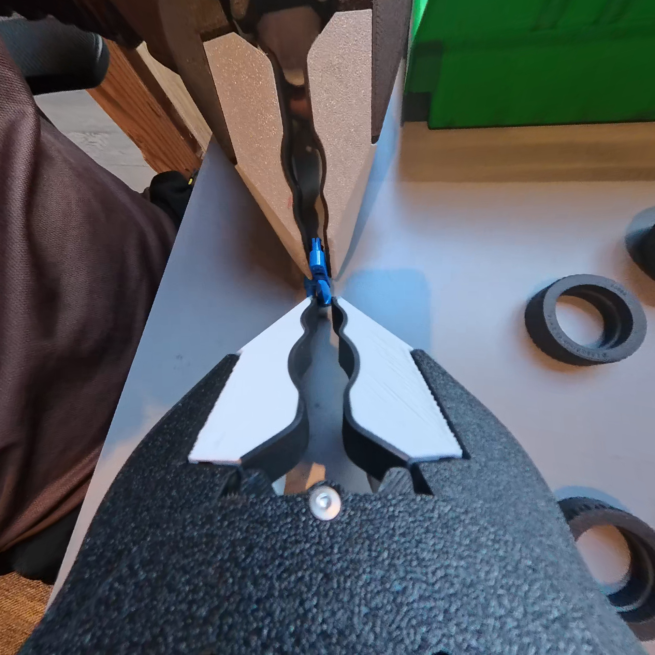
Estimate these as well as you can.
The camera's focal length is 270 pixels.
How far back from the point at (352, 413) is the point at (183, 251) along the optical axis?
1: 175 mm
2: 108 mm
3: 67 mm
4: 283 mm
2

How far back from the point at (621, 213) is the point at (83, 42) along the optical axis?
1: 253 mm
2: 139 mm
2

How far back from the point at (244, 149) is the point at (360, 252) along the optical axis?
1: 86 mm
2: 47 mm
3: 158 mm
2

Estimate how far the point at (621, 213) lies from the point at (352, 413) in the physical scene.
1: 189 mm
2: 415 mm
1

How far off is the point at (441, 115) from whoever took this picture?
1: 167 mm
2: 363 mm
1

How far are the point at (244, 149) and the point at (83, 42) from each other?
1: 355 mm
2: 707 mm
1

